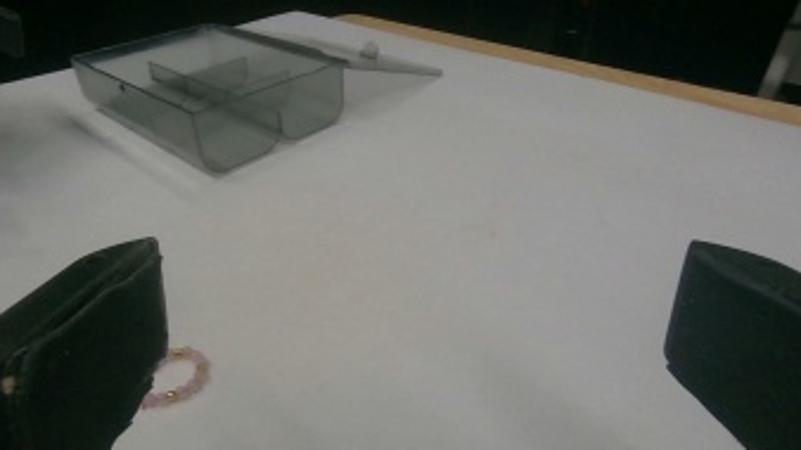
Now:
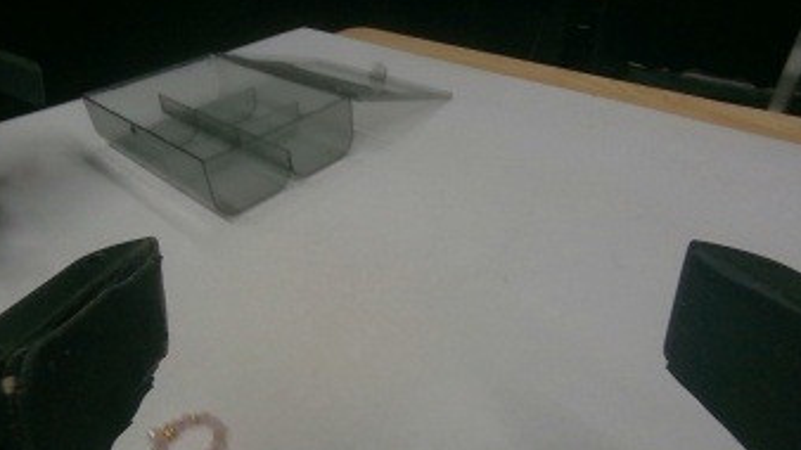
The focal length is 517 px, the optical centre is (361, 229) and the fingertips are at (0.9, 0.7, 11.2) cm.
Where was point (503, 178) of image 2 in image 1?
[493, 146]
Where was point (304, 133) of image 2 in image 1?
[295, 101]
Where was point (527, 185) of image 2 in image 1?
[516, 152]
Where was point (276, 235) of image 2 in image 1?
[264, 193]
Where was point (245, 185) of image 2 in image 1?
[234, 147]
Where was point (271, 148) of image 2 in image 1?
[262, 110]
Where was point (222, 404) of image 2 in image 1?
[206, 340]
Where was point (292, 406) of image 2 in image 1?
[277, 342]
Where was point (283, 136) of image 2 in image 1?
[274, 101]
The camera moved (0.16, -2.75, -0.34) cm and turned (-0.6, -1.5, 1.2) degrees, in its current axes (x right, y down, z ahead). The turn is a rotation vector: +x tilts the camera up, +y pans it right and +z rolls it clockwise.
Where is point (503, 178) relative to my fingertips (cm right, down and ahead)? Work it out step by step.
In image 1: (493, 146)
Lens distortion: small
With the camera's turn undone = (493, 146) rotated by (0.6, 1.5, -1.2) degrees = (506, 137)
Disparity in y = 137 - 178 = -41 px
Pixels from centre = 137 - 229 = -92 px
Depth = (focal length × move down - pixels from centre × move ahead) / disparity = (517 × (-2.75) - (-92) × (-0.34)) / (-41) = (-1421.75 - 31.28) / (-41) = -1453.03 / (-41) = 35.4 cm
Right of the camera = (x - centre x) × depth / focal length = (503 - 361) × 35.4 / 517 = 9.7 cm
Down from the camera = (y - centre y) × depth / focal length = (178 - 229) × 35.4 / 517 = -3.5 cm
Offset = (right, down, depth) - fingertips = (9.7, -3.5, 35.4) - (0.9, 0.7, 11.2) = (8.8, -4.2, 24.2) cm
Between the fingers? no
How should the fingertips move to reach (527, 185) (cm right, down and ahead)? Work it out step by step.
In image 1: (516, 152)
Lens distortion: small
With the camera's turn undone = (516, 152) rotated by (0.6, 1.5, -1.2) degrees = (529, 142)
Disparity in y = 142 - 185 = -43 px
Pixels from centre = 142 - 229 = -87 px
Depth = (focal length × move down - pixels from centre × move ahead) / disparity = (517 × (-2.75) - (-87) × (-0.34)) / (-43) = (-1421.75 - 29.58) / (-43) = -1451.33 / (-43) = 33.8 cm
Right of the camera = (x - centre x) × depth / focal length = (527 - 361) × 33.8 / 517 = 10.9 cm
Down from the camera = (y - centre y) × depth / focal length = (185 - 229) × 33.8 / 517 = -2.9 cm
Offset = (right, down, depth) - fingertips = (10.9, -2.9, 33.8) - (0.9, 0.7, 11.2) = (10.0, -3.6, 22.6) cm
Between the fingers? no
